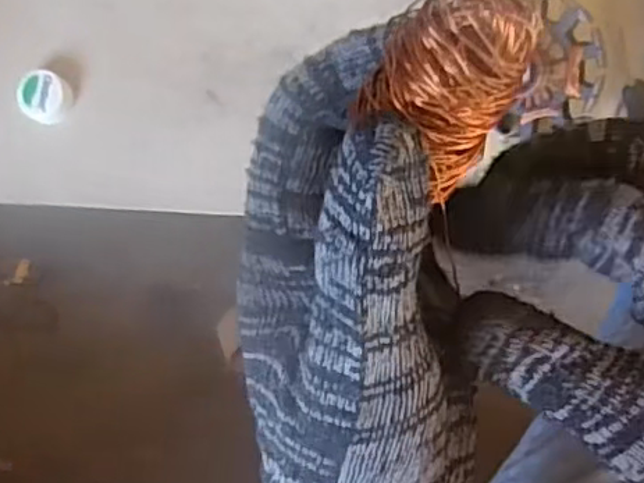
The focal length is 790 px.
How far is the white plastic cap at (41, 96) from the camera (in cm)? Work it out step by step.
Edge pixels: (15, 97), (75, 97)
Real span ≈ 3.8 cm
Span in pixels = 75 - 15 = 60 px
Distance = focal length × real span / span in pixels = 790 × 3.8 / 60 = 50.0 cm
